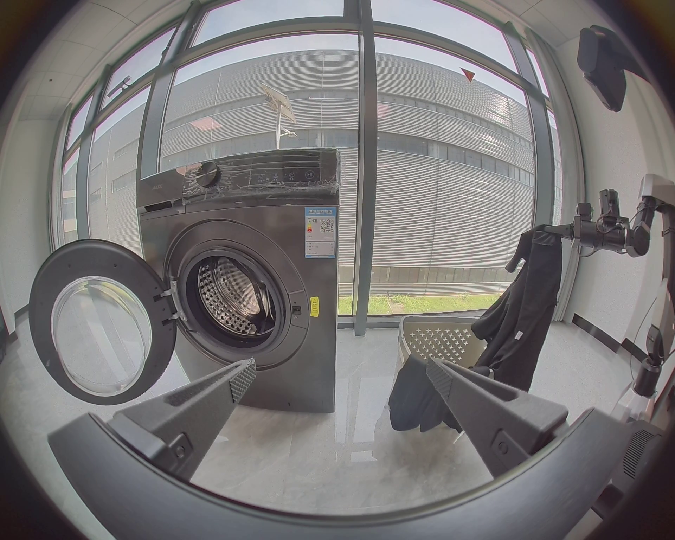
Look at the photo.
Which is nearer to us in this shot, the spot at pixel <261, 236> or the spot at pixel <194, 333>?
spot at pixel <261, 236>
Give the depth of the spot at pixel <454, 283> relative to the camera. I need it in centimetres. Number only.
117.0
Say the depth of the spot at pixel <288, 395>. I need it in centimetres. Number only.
54.1
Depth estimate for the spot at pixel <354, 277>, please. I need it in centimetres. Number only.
106.5
